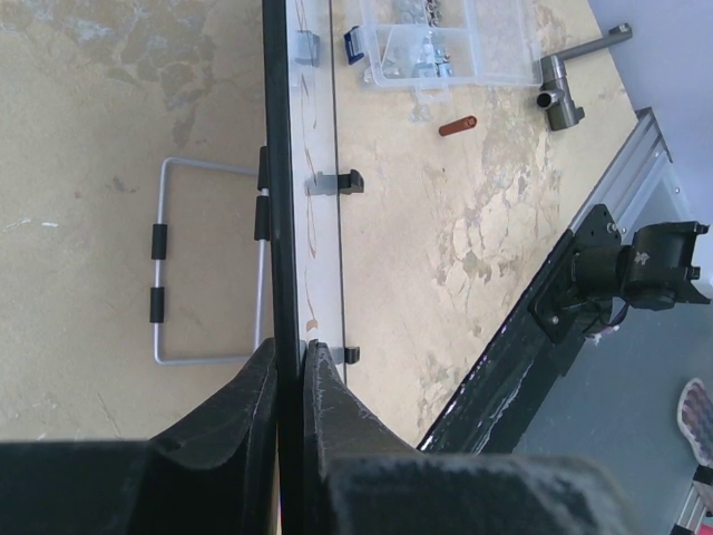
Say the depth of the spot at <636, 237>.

That's 54.9 centimetres.

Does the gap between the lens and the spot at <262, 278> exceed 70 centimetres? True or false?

false

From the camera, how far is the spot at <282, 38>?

Around 11.7 centimetres.

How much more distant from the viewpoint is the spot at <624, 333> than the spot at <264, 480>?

The spot at <624, 333> is 61.4 centimetres farther back.

